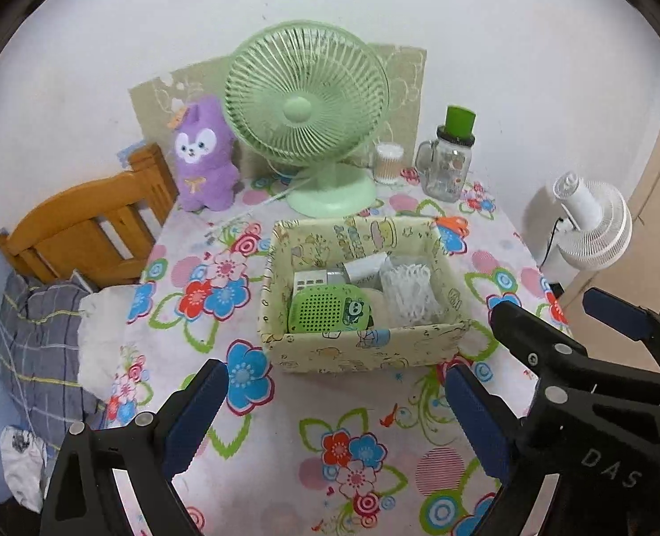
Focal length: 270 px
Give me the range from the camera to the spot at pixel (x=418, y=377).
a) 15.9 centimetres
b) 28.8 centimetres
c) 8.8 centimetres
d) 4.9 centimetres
b) 28.8 centimetres
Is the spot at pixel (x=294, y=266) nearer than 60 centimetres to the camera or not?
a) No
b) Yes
b) Yes
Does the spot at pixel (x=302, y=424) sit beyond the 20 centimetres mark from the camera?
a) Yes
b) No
a) Yes
